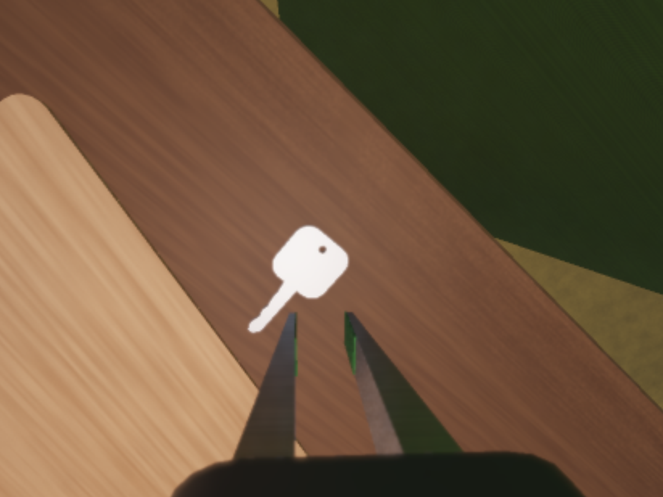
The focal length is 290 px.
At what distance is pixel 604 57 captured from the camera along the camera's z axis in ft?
1.023

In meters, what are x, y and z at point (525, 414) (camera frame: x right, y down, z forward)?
(0.100, 0.086, 0.169)

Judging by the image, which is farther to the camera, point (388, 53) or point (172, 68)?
point (388, 53)

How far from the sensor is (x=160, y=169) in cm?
11.3

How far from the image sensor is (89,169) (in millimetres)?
107

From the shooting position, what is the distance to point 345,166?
123mm

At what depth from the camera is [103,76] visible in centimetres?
10.1

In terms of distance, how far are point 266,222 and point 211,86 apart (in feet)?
0.195

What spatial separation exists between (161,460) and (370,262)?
15.1 cm

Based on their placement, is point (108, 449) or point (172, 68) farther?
point (108, 449)

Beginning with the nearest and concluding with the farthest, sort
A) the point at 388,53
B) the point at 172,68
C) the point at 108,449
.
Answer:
the point at 172,68
the point at 108,449
the point at 388,53

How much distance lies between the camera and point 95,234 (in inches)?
4.51

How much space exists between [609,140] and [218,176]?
1.622ft

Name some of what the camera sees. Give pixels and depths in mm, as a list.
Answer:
- key (303,269): 129 mm

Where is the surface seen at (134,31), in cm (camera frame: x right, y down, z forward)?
(-7.6, -8.4, 9.8)

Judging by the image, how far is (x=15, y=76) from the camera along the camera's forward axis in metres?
0.097

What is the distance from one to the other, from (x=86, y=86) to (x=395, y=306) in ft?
0.532

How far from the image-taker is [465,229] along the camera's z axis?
13.7cm
